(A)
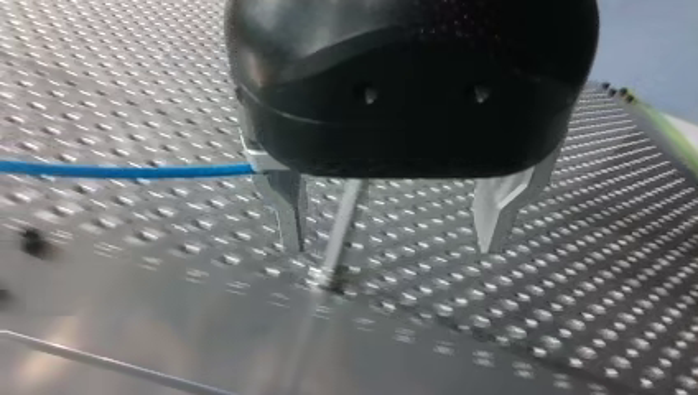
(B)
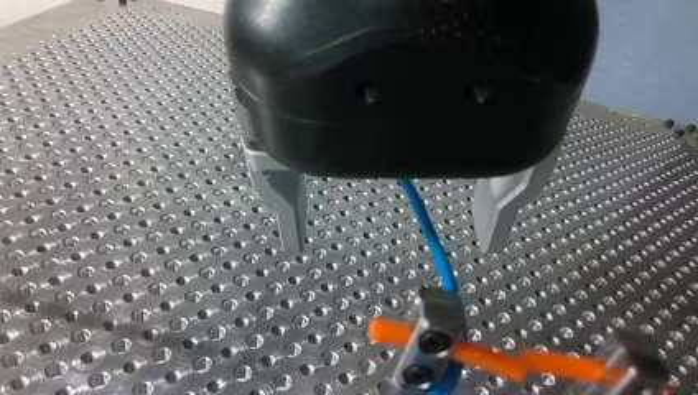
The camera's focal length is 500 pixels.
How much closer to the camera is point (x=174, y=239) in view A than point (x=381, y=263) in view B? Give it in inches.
3.4 inches
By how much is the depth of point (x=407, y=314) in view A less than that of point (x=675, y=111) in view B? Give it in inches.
18.3 inches
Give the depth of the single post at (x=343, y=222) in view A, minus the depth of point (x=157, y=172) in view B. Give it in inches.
-5.2 inches
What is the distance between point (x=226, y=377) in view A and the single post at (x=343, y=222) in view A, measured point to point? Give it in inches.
3.3 inches
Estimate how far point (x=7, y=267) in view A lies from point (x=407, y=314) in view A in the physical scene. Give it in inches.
7.0 inches
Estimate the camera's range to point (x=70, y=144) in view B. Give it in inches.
14.7 inches
